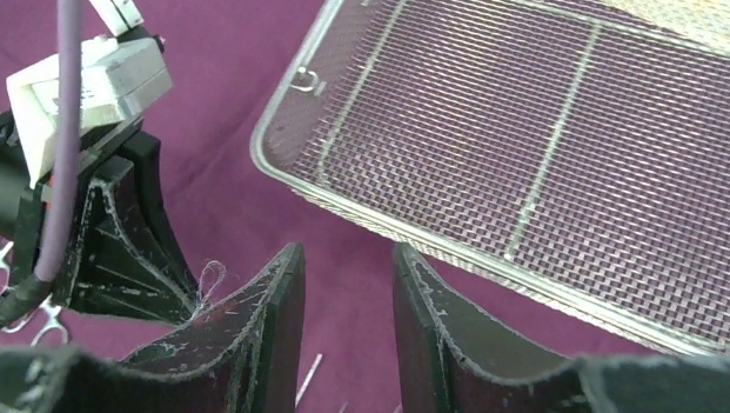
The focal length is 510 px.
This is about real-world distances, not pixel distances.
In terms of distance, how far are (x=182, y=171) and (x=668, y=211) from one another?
0.361 m

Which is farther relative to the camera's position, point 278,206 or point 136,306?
point 278,206

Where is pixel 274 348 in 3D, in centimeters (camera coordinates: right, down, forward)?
(-1.6, 2.5, 9.1)

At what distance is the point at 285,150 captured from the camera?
14.46 inches

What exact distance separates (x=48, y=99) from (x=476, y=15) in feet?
1.059

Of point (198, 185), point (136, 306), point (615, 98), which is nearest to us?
point (136, 306)

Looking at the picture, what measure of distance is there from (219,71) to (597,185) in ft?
1.047

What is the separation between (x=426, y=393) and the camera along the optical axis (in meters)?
0.083

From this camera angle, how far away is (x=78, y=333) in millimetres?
382

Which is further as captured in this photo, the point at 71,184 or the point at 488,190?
the point at 488,190

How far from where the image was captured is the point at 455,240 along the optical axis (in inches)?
14.04

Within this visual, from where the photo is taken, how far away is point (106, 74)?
0.197 m

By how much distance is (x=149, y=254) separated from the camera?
0.884ft

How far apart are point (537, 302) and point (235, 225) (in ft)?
0.736

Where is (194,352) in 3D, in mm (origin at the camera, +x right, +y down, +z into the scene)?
(-25, 21, 74)

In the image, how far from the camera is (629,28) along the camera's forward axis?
1.267 feet

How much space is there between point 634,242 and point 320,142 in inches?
9.20

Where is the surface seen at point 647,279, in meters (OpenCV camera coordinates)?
(0.182, 0.047, 0.328)

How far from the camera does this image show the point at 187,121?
0.427 meters

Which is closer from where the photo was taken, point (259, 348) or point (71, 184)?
point (259, 348)

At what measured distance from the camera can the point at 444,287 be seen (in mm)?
109

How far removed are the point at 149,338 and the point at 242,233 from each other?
100 mm

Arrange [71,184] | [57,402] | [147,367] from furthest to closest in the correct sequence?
1. [71,184]
2. [147,367]
3. [57,402]
